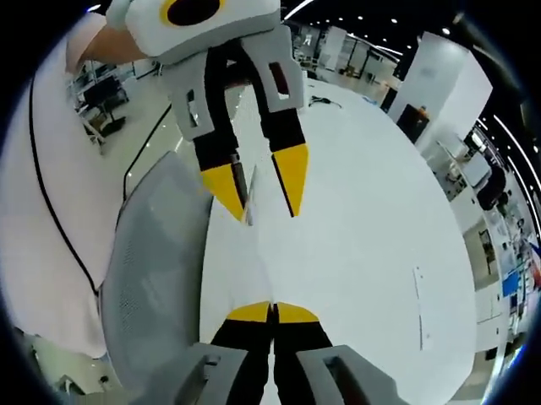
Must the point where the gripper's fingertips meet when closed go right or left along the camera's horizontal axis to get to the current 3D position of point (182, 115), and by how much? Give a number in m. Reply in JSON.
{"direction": "left", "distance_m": 0.066}

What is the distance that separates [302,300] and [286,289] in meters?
0.039

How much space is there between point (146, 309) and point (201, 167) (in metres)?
0.260

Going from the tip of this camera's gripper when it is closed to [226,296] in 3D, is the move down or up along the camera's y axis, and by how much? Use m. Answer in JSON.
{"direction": "down", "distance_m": 0.097}

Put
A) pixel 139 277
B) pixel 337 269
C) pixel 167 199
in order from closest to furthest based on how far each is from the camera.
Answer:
pixel 139 277 < pixel 167 199 < pixel 337 269

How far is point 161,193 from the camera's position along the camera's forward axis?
0.973 feet

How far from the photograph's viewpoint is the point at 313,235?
0.407m

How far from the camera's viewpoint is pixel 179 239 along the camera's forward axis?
0.330 metres

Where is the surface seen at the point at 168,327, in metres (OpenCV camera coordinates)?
(-0.177, 0.192, 0.227)

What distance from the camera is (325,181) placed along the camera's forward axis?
0.506 metres

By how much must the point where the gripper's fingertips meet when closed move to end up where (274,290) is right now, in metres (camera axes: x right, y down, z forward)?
(-0.005, 0.090, 0.203)

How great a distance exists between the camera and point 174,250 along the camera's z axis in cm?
31.4

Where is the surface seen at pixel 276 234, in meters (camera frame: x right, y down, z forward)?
(0.012, 0.038, 0.396)

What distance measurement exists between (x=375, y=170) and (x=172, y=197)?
68.0cm

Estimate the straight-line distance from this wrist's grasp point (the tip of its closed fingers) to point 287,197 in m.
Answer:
0.070

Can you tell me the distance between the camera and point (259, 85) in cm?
8.0

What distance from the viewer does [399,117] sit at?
6.535 ft

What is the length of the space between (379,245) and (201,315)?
46.2 cm

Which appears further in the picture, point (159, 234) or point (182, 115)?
point (159, 234)

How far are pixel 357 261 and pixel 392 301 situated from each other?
0.156 meters

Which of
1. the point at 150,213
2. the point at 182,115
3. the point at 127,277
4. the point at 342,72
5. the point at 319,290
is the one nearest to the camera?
the point at 182,115

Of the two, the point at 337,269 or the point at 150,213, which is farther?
the point at 337,269

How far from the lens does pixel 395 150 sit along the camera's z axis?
0.744m

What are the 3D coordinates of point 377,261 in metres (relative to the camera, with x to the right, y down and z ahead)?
(0.275, 0.117, 0.394)

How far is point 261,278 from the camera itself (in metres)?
0.341

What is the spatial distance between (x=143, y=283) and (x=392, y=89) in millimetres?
3974

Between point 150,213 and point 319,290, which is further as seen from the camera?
point 319,290
